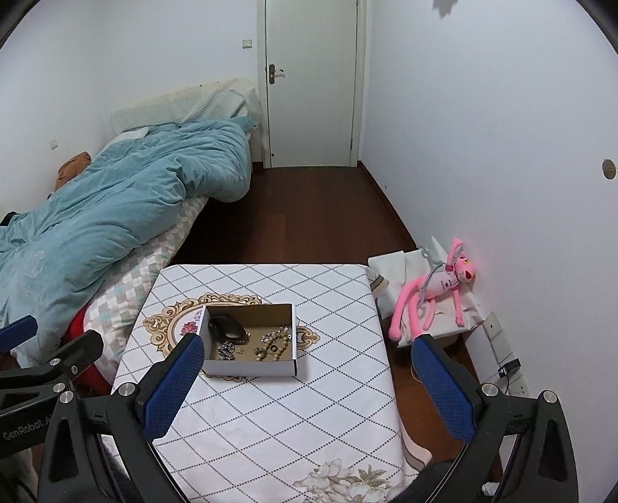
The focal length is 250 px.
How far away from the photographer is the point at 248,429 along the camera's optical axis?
1.088 feet

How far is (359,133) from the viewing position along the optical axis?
2183 mm

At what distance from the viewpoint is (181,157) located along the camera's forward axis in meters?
0.829

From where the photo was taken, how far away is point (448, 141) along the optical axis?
874mm

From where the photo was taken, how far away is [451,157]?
0.869m

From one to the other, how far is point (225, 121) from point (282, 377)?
69.08 inches

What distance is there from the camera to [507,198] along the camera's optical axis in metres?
0.586

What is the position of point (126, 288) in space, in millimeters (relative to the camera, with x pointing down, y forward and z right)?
(91, 532, -486)

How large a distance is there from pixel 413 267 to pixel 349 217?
2.517 ft

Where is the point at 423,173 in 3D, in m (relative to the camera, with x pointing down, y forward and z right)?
(-0.405, 1.146, 0.584)

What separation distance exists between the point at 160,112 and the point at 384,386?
2546 millimetres

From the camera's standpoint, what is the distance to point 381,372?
0.417 m

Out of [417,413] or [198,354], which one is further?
[417,413]

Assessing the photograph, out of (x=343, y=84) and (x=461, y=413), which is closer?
(x=461, y=413)

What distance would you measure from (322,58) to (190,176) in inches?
68.46

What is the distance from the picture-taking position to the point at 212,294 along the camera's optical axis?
22.23 inches
